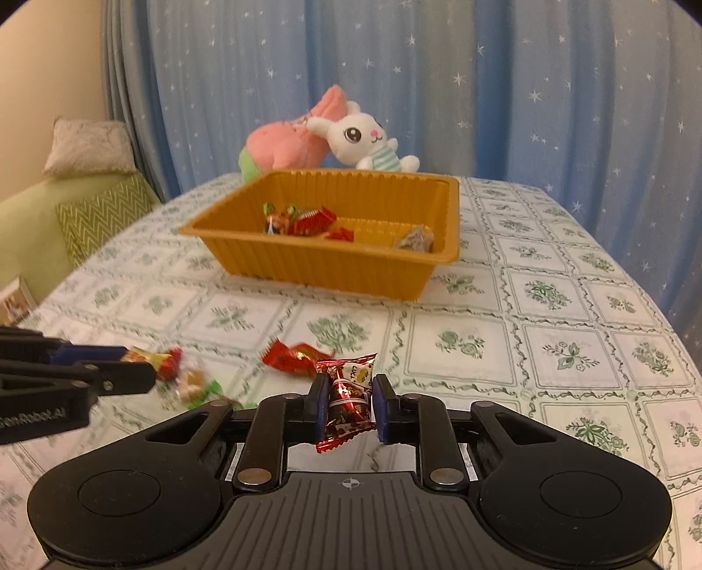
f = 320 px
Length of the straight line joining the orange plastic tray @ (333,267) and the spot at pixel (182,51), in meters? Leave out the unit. 1.247
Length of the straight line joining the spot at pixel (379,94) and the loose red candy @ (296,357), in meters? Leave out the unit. 0.748
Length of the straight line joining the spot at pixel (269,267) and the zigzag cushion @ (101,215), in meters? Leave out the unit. 1.085
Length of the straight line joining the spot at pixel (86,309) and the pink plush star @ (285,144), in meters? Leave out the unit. 0.375
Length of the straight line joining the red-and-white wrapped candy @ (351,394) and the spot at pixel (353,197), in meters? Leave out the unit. 0.342
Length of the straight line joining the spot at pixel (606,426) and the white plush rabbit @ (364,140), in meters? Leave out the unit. 0.501
